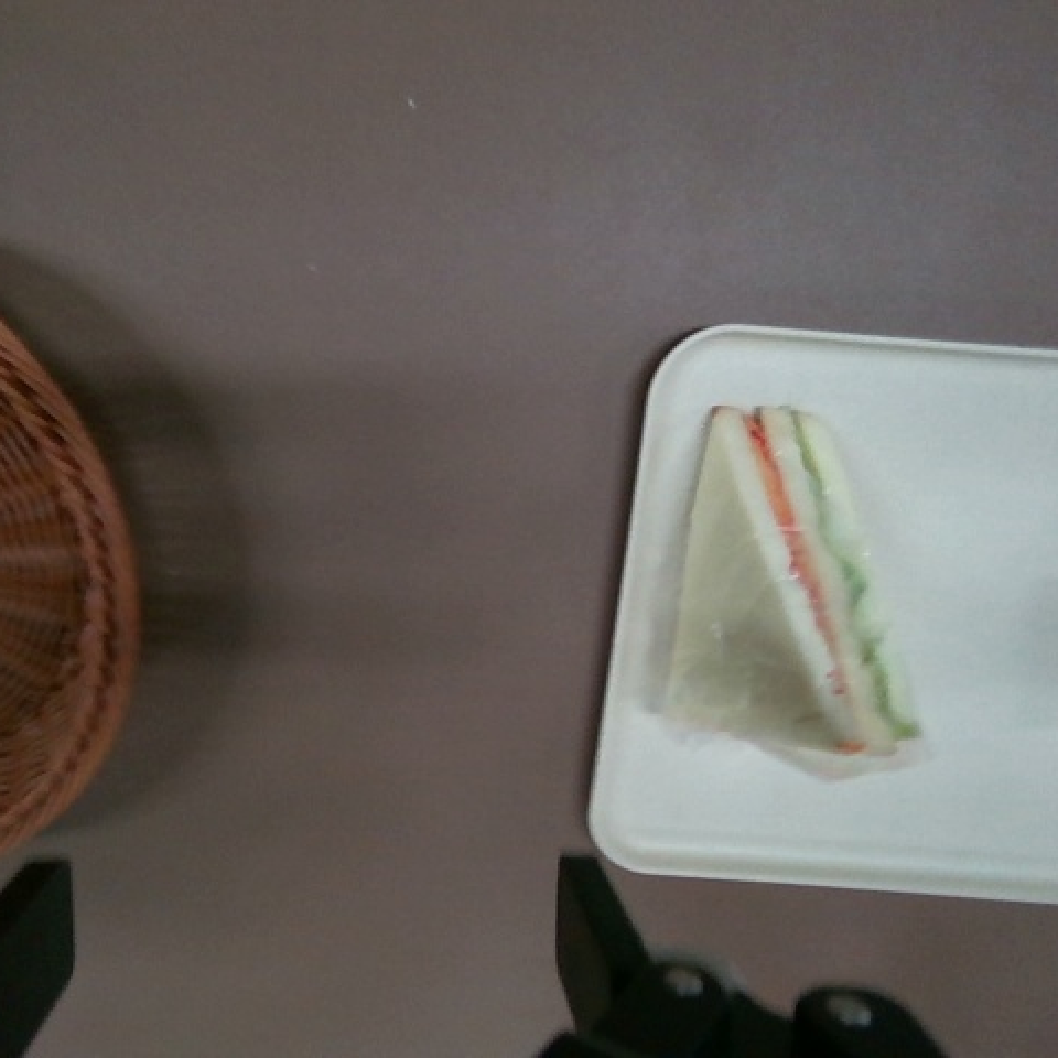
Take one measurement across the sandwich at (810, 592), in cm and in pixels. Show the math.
True size: about 13.4 cm
Opposite edges: (782, 756), (835, 448)
Size in the image = sqrt((835 - 782)^2 + (756 - 448)^2) = 313 px
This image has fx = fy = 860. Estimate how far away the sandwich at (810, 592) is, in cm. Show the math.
Distance from the camera = focal length * true size / size in the image = 860 * 13.4 / 313 = 36.8 cm
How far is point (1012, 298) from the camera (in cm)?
35.8
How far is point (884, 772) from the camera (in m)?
0.42
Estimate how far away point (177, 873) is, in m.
0.44
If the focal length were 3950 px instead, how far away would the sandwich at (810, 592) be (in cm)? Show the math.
Distance from the camera = focal length * true size / size in the image = 3950 * 13.4 / 313 = 169.1 cm
